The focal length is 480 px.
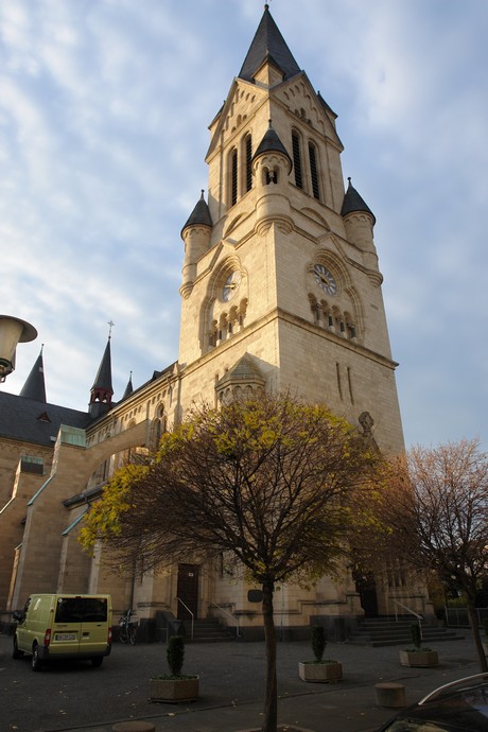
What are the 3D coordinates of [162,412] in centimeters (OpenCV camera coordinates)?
(-505, 287, 3008)

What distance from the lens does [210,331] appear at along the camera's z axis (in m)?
28.8

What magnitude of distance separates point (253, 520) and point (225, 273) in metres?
22.5

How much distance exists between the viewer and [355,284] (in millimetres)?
28953

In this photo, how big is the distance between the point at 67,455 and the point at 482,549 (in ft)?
70.2

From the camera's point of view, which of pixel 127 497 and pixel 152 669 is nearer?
pixel 127 497

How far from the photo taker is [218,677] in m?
10.6

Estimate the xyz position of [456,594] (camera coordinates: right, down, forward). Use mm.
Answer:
(10466, 11249, 23797)

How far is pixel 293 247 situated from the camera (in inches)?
1029

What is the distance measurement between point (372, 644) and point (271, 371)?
11.1 metres

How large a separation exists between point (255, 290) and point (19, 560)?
17972mm

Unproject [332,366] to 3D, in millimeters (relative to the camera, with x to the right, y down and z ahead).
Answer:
(4430, 27, 24188)

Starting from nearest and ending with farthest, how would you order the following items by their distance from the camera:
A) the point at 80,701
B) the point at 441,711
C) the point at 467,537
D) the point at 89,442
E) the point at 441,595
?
1. the point at 441,711
2. the point at 80,701
3. the point at 467,537
4. the point at 441,595
5. the point at 89,442

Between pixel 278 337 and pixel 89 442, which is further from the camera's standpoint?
pixel 89 442

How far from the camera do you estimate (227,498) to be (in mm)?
8172

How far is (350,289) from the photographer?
2866 centimetres

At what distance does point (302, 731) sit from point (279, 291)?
19.5 meters

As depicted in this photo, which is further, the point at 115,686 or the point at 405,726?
the point at 115,686

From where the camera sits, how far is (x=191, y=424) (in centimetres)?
928

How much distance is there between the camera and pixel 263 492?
27.7 ft

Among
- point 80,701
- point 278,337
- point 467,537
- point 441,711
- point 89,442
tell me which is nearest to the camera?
point 441,711

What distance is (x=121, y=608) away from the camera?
66.9ft

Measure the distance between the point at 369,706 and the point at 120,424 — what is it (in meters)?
30.1
